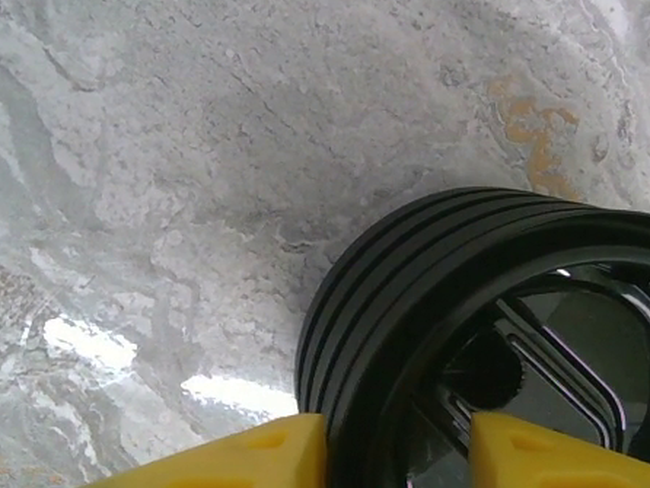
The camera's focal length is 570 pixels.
What's the camera's distance to the point at (41, 10) (centimetres)? Roughly is fine.
=> 13 cm
Between the point at (104, 220) and the point at (85, 334), how far is it (centimetres)? Roughly is fine.
=> 3 cm
Is the point at (85, 334) out past 9 cm from the camera? Reply YES or NO.
=> YES
Which of the point at (391, 255) and the point at (468, 8) is at the front, depth-wise?
=> The point at (391, 255)
Can you tell how far the point at (104, 220) is from the camera (centimetres)? Roughly is fine.
=> 14 cm
